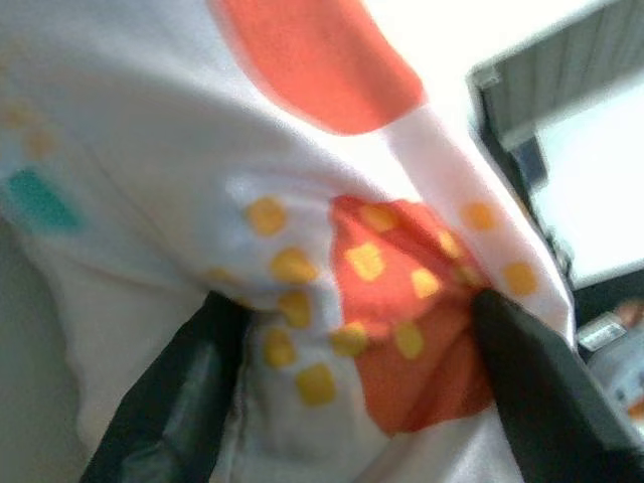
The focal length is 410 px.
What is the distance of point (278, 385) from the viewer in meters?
0.08

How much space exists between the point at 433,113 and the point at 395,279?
0.04 meters

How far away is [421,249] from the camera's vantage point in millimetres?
94

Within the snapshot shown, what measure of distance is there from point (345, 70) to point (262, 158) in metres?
0.03

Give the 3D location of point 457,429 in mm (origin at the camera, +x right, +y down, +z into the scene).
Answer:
(30, 42, 90)

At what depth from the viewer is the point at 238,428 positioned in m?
0.09

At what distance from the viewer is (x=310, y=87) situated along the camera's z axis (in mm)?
82

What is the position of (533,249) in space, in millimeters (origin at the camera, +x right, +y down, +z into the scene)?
(53, 2, 103)

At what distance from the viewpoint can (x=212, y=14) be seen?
3.00 inches

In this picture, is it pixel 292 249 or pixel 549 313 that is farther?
pixel 549 313

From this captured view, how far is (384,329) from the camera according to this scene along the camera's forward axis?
86 millimetres

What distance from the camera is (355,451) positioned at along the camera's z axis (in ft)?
0.29

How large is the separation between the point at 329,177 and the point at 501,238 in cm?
4.9

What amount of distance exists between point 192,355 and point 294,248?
0.03m

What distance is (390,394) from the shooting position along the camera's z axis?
0.282 feet

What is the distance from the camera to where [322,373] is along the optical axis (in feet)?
0.28

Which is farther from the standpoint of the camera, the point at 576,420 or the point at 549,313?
the point at 549,313

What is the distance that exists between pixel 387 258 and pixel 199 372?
4.4 cm

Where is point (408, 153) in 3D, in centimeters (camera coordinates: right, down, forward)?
(2.0, -2.0, 9.7)

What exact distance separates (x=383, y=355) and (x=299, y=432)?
24 millimetres

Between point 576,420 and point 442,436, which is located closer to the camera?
point 576,420
